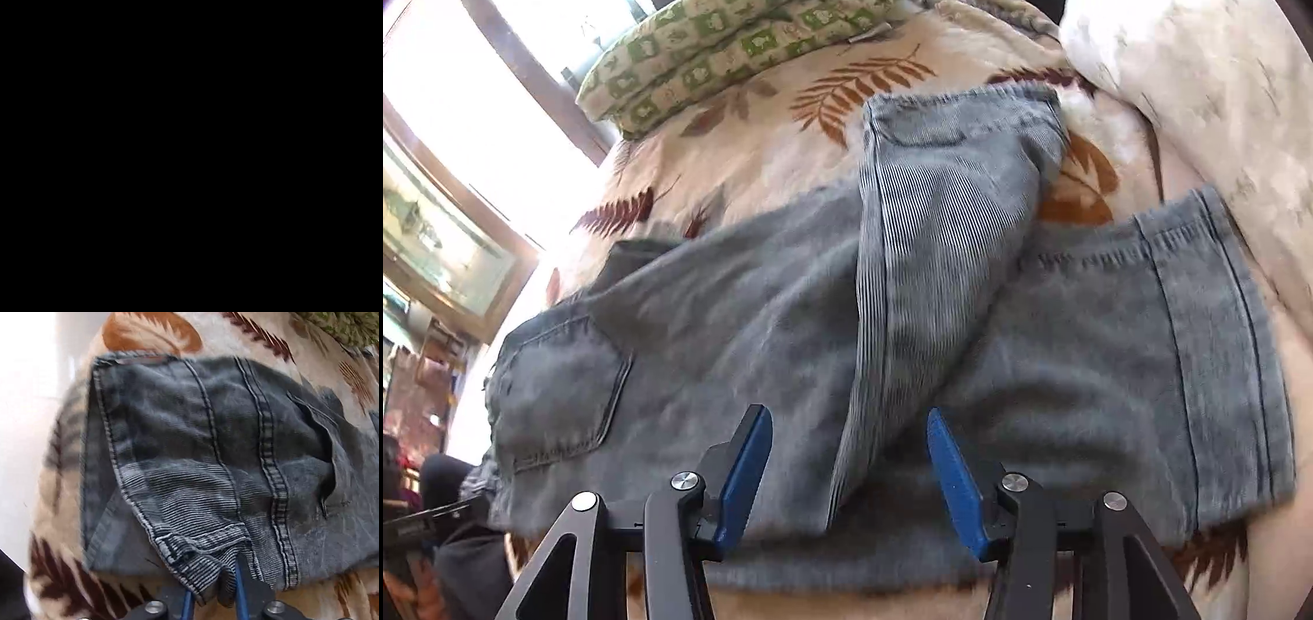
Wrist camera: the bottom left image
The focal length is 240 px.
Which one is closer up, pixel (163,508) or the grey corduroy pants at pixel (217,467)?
pixel (163,508)
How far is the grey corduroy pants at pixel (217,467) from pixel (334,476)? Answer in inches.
4.9 inches
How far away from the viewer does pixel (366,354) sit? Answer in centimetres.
50.0 centimetres
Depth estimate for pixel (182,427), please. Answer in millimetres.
143 millimetres
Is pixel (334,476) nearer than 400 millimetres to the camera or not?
yes
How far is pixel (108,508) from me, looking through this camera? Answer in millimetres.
141 millimetres
